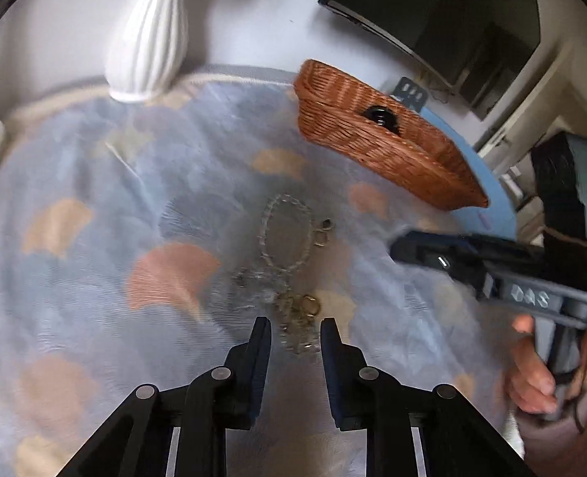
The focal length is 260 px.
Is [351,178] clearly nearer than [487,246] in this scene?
No

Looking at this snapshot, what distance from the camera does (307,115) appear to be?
0.798 ft

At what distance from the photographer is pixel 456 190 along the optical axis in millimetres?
257

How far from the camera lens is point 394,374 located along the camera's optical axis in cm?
14.6

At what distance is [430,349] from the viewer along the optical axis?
0.169m

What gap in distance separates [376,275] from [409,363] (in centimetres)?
7.4

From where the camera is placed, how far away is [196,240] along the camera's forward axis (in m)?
0.151

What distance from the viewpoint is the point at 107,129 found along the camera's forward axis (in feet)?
0.566

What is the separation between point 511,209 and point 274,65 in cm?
52.8

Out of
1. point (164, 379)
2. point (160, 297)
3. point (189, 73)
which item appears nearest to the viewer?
point (164, 379)

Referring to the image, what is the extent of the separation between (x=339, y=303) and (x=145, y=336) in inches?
4.74

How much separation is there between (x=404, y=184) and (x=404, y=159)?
0.050m

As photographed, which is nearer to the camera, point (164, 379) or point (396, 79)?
point (164, 379)

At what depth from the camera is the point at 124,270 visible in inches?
4.75

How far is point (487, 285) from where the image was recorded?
0.325 ft

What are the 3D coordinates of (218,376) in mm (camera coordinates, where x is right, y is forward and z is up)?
(-25, 72, -44)

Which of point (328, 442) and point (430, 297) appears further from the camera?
point (430, 297)

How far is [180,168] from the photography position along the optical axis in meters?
0.180

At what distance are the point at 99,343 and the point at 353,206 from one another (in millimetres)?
224

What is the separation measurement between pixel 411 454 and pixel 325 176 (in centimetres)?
23.3

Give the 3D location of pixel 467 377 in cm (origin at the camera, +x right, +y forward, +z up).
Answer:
(15.8, 16.6, -12.2)

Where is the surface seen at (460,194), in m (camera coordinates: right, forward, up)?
(0.203, 0.261, 0.058)

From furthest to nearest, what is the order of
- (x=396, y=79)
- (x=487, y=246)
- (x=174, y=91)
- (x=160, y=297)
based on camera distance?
(x=396, y=79)
(x=174, y=91)
(x=487, y=246)
(x=160, y=297)
